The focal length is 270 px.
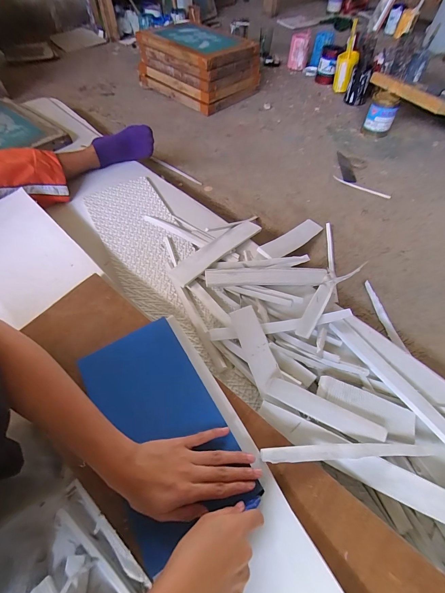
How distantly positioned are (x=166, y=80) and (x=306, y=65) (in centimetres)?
87.8

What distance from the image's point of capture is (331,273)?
62.3cm

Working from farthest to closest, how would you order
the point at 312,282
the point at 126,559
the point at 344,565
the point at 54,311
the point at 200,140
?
the point at 200,140 > the point at 312,282 > the point at 54,311 > the point at 126,559 > the point at 344,565

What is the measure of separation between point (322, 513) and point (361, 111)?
159.1 cm

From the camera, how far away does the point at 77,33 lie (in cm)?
175.9

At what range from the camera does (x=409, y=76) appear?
1.333 m

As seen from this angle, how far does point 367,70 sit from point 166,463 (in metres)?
1.698

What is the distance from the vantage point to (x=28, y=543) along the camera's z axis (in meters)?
0.363

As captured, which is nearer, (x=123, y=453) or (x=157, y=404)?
(x=123, y=453)

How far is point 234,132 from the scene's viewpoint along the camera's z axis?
116.2 centimetres

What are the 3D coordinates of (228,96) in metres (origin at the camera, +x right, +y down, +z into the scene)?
(0.028, -0.954, 1.296)

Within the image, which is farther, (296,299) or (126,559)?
(296,299)

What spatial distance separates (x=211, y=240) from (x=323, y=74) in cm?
142.4

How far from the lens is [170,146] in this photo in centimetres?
116.3

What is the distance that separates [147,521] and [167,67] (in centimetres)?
161.9

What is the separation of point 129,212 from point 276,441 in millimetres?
654

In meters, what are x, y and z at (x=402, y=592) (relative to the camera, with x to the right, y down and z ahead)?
(0.196, 0.322, 0.295)

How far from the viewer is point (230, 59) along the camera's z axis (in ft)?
3.943

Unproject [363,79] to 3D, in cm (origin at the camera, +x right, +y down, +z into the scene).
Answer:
(65.8, -100.7, 126.1)

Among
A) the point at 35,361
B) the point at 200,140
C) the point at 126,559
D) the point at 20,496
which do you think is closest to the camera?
the point at 35,361

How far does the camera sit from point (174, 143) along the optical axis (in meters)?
1.171

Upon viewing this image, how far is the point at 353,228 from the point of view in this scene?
0.823 m
